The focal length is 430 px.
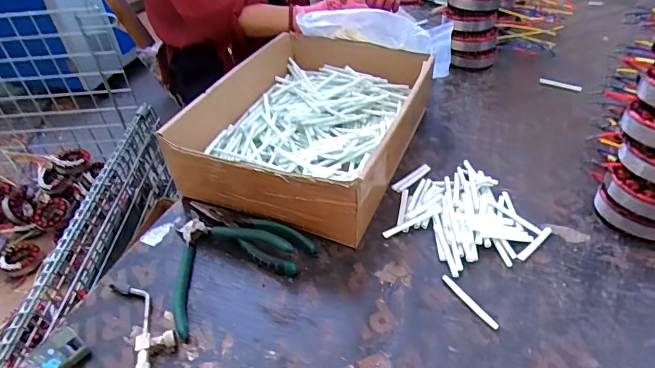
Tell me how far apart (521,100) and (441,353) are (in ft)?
1.515

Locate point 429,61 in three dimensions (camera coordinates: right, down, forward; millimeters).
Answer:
(141, -169, 591)

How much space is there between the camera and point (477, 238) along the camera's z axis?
0.444m

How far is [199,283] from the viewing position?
42.7 centimetres

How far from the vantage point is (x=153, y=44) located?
106.6 cm

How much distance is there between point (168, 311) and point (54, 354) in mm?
94

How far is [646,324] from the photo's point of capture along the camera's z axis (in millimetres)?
374

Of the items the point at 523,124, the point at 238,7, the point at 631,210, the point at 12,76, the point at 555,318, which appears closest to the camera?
the point at 555,318

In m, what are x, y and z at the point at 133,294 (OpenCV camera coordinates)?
(-0.186, 0.106, 0.411)

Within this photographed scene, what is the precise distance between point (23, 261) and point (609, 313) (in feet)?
3.982

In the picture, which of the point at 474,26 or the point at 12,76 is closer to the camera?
the point at 474,26

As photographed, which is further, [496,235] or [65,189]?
[65,189]

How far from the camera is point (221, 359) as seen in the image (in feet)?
1.197

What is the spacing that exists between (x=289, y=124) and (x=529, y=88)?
0.404 meters

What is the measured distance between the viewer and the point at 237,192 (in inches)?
18.72

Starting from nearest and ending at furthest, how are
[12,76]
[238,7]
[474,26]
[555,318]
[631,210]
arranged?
[555,318] < [631,210] < [474,26] < [238,7] < [12,76]

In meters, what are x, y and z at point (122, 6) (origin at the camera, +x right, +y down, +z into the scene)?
(-0.502, -0.434, 1.048)

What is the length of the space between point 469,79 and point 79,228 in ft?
2.479

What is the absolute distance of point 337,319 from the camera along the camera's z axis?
1.278ft

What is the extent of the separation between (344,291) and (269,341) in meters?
0.084

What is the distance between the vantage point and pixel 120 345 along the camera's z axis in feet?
1.246

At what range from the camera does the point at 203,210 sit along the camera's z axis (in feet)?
1.592

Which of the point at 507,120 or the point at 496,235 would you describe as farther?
the point at 507,120
